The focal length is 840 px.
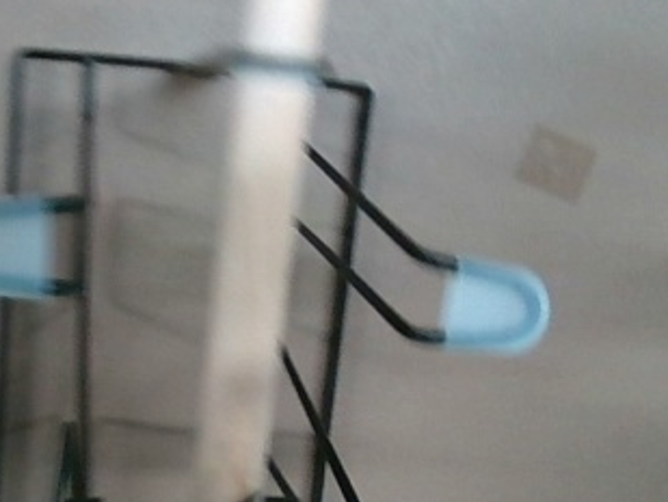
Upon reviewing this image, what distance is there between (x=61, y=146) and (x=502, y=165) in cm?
17.2

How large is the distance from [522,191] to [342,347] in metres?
0.095

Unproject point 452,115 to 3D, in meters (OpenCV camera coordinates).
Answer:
(0.046, -0.053, 0.333)

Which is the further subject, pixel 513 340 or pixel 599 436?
pixel 599 436

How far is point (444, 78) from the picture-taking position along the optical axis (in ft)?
1.080

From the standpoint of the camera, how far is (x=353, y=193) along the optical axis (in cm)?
32.7

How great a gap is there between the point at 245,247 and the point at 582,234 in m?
0.242

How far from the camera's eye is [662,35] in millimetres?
346

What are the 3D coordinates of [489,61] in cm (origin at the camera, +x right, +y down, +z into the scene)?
(6.0, -7.4, 33.2)

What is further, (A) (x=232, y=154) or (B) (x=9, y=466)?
(B) (x=9, y=466)

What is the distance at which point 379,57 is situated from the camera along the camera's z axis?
322 millimetres

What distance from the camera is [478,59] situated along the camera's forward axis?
33.1 cm

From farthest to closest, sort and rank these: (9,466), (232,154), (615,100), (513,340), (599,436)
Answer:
(599,436)
(615,100)
(9,466)
(513,340)
(232,154)

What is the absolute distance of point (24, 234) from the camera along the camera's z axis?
15.9cm

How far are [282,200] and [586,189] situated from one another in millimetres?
237

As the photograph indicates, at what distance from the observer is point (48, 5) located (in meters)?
0.291

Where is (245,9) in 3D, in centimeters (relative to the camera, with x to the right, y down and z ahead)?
(-3.3, -8.9, 30.6)

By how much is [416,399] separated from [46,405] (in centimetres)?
15.0

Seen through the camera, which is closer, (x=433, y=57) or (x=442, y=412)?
(x=433, y=57)

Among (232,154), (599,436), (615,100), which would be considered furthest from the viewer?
(599,436)

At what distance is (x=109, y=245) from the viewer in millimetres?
313

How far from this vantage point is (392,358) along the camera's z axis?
34.8 centimetres
